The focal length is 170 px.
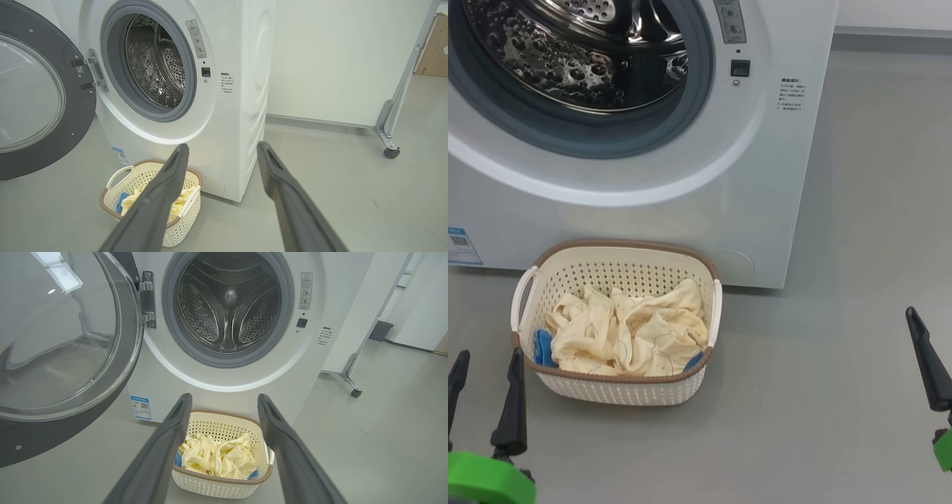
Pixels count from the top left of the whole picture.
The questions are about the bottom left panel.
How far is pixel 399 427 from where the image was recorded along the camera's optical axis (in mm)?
873

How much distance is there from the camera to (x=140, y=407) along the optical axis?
626 millimetres

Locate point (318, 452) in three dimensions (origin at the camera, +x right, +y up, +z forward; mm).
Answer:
(383, -308, 680)

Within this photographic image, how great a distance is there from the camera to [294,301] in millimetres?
420

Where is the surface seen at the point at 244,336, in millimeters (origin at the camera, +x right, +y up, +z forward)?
(65, 116, 511)

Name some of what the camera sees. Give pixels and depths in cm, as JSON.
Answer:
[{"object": "basket", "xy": [217, 486], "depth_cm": 41.7}]

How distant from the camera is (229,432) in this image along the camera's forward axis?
62.0 centimetres

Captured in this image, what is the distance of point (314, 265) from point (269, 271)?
101mm

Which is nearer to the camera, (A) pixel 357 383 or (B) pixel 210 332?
(B) pixel 210 332

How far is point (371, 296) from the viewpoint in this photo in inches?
37.60

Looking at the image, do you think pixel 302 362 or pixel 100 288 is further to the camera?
pixel 302 362

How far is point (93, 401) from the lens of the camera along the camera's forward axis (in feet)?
0.851

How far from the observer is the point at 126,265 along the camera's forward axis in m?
0.334

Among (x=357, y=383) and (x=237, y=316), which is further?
(x=357, y=383)

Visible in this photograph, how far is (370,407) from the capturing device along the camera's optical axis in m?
1.009

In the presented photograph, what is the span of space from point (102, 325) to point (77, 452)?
0.493 m

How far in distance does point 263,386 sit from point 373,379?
1.347 meters

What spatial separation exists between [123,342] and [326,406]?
1034 mm
